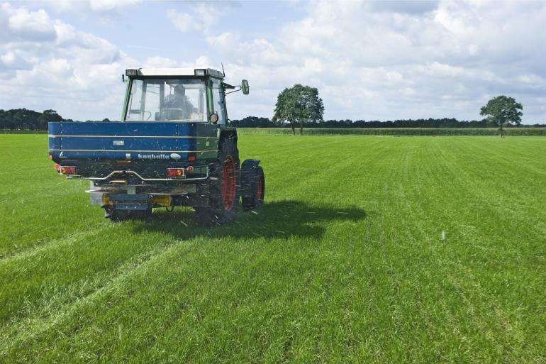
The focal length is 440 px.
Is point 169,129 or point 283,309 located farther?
point 169,129

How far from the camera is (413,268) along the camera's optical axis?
582cm

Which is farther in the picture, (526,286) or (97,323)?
(526,286)

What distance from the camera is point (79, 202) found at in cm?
1080

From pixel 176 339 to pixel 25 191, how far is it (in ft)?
37.2

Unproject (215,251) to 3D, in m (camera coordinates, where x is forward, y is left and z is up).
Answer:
(6.32, 0.83, -1.00)

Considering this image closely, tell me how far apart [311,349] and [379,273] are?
219cm

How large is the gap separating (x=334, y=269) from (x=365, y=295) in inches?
35.7

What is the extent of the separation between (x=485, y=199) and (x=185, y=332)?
10.4 m

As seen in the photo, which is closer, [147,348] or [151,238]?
[147,348]

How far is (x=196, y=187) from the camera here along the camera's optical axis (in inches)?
284

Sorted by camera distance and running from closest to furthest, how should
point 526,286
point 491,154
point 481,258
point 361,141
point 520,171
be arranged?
point 526,286
point 481,258
point 520,171
point 491,154
point 361,141

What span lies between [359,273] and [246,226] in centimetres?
301

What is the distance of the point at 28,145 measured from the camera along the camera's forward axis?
39219 millimetres

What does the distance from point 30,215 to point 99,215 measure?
1.40m

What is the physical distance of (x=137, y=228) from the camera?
782 cm

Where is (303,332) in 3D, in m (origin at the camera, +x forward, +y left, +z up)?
(3.89, -0.27, -1.33)

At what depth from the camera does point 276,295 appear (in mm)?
4711

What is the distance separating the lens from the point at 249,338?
3734mm

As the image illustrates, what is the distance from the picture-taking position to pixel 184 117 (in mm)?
8117

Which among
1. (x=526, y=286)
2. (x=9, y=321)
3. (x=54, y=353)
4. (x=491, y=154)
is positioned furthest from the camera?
(x=491, y=154)

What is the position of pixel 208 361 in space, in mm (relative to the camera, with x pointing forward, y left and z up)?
(3400, 494, -1382)

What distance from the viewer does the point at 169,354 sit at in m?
3.49
